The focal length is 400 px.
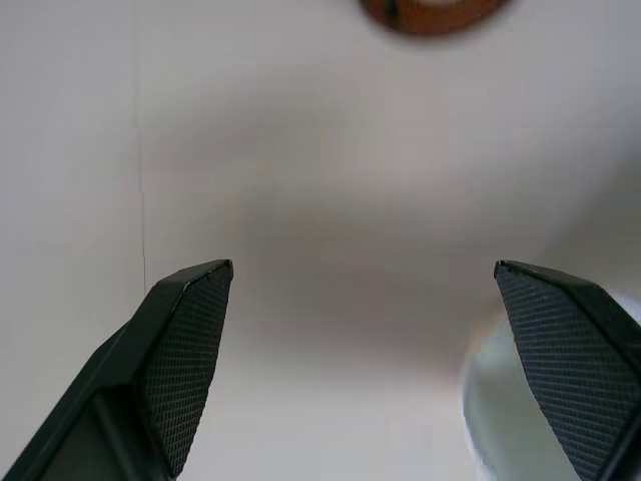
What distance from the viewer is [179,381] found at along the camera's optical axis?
0.069m

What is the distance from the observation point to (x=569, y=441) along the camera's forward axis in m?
0.073

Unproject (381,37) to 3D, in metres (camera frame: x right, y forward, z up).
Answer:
(0.037, 0.243, 0.126)

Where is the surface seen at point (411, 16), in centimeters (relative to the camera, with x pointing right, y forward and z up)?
(5.2, 23.0, 13.2)

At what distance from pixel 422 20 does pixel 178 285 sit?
223 millimetres

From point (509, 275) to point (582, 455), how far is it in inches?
1.61

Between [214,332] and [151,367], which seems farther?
[214,332]

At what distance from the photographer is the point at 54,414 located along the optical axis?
0.182ft

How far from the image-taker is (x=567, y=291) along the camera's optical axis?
0.075m

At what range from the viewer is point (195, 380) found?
0.077 metres

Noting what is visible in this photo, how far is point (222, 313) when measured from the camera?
9.8 cm

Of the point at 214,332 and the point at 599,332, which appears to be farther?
the point at 214,332

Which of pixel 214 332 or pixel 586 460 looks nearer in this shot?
pixel 586 460

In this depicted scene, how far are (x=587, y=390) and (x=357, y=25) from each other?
0.241 meters

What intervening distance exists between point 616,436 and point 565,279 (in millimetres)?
29

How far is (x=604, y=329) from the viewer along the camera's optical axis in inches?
2.57

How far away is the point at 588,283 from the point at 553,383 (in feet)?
0.069

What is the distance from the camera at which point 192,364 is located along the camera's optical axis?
0.245 feet

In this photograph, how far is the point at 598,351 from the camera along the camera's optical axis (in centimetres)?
6.5

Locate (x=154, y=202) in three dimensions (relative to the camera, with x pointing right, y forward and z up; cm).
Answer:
(-11.9, 28.1, 2.8)
